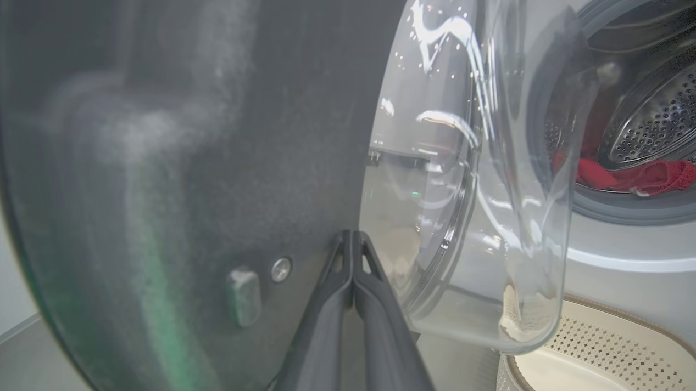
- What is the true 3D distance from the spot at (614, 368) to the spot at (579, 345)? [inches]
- 2.4 inches
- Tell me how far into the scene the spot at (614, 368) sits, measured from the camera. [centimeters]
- 43.3 centimeters
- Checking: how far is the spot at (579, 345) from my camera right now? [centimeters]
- 47.9 centimeters
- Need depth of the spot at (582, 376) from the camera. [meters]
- 0.459 meters
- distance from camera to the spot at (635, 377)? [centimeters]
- 39.5 centimeters
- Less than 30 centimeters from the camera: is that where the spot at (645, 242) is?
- no
